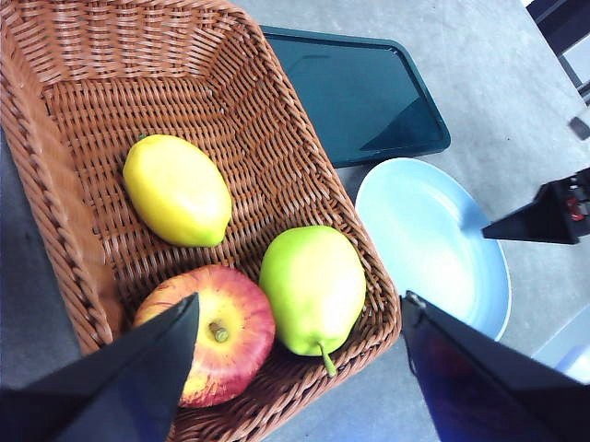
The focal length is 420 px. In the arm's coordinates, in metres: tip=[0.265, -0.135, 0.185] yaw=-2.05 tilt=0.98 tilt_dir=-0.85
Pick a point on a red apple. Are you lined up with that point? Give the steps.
Red apple: at (217, 331)
Going straight down, the gripper lands at: (170, 397)
Error right in the picture: about 0.004 m
Error up in the picture: about 0.023 m
Picture right, in the arm's axes = (cos(yaw), sin(yaw)) = (cos(-2.05), sin(-2.05)) = (-0.461, -0.887)
Picture up, in the arm's axes = (-sin(yaw), cos(yaw)) = (0.887, -0.461)
Move = error right * picture right + error up * picture up = 0.004 * (-0.461, -0.887) + 0.023 * (0.887, -0.461) = (0.019, -0.014) m
Goal = tip + move = (0.265, -0.135) + (0.019, -0.014) = (0.284, -0.149) m
Distance to move = sqrt(0.019^2 + (-0.014)^2) = 0.024 m
Lined up (within 0.02 m)? 0.024 >= 0.02, so no
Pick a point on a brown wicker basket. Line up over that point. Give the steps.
Brown wicker basket: at (277, 167)
Going straight down, the gripper lands at: (170, 397)
Error right in the picture: about 0.050 m
Error up in the picture: about 0.170 m
Picture right, in the arm's axes = (cos(yaw), sin(yaw)) = (cos(-2.05), sin(-2.05)) = (-0.461, -0.887)
Picture up, in the arm's axes = (-sin(yaw), cos(yaw)) = (0.887, -0.461)
Move = error right * picture right + error up * picture up = 0.050 * (-0.461, -0.887) + 0.170 * (0.887, -0.461) = (0.128, -0.123) m
Goal = tip + move = (0.265, -0.135) + (0.128, -0.123) = (0.393, -0.258) m
Distance to move = sqrt(0.128^2 + (-0.123)^2) = 0.178 m
Lined up already (within 0.02 m)? 0.178 >= 0.02, so no
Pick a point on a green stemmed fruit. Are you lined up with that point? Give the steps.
Green stemmed fruit: at (314, 285)
Going straight down, the gripper lands at: (170, 397)
Error right in the picture: about 0.058 m
Error up in the picture: about 0.055 m
Picture right, in the arm's axes = (cos(yaw), sin(yaw)) = (cos(-2.05), sin(-2.05)) = (-0.461, -0.887)
Picture up, in the arm's axes = (-sin(yaw), cos(yaw)) = (0.887, -0.461)
Move = error right * picture right + error up * picture up = 0.058 * (-0.461, -0.887) + 0.055 * (0.887, -0.461) = (0.022, -0.077) m
Goal = tip + move = (0.265, -0.135) + (0.022, -0.077) = (0.287, -0.212) m
Distance to move = sqrt(0.022^2 + (-0.077)^2) = 0.080 m
Lined up (within 0.02 m)? 0.080 >= 0.02, so no
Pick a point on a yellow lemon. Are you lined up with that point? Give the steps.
Yellow lemon: at (178, 189)
Going straight down, the gripper lands at: (170, 397)
Error right in the picture: about -0.026 m
Error up in the picture: about 0.108 m
Picture right, in the arm's axes = (cos(yaw), sin(yaw)) = (cos(-2.05), sin(-2.05)) = (-0.461, -0.887)
Picture up, in the arm's axes = (-sin(yaw), cos(yaw)) = (0.887, -0.461)
Move = error right * picture right + error up * picture up = -0.026 * (-0.461, -0.887) + 0.108 * (0.887, -0.461) = (0.108, -0.027) m
Goal = tip + move = (0.265, -0.135) + (0.108, -0.027) = (0.373, -0.162) m
Distance to move = sqrt(0.108^2 + (-0.027)^2) = 0.111 m
Lined up (within 0.02 m)? 0.111 >= 0.02, so no
